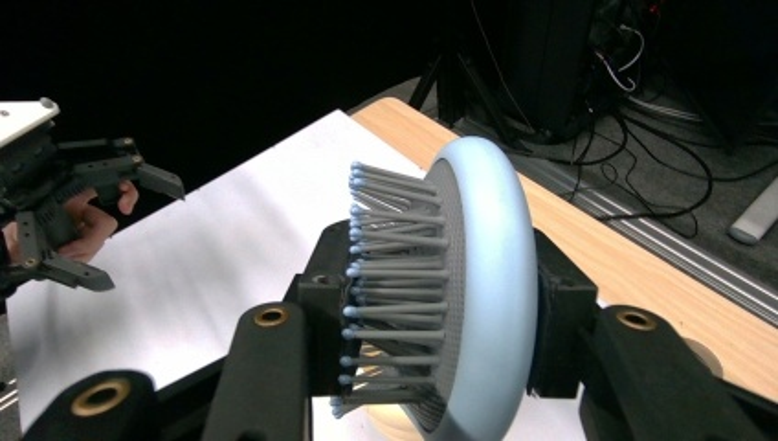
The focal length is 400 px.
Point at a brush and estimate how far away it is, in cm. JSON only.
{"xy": [441, 305], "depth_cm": 7.7}
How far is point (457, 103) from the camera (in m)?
1.586
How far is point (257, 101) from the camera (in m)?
1.135
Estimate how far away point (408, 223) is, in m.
0.088
